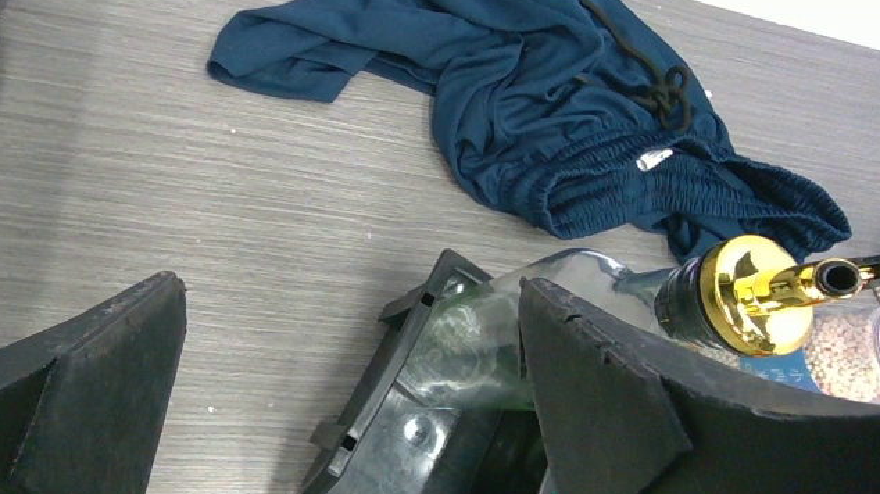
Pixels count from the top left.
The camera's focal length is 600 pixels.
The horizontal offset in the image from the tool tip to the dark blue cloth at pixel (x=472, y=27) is 9 centimeters to the right.
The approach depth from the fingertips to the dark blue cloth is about 33 centimeters.
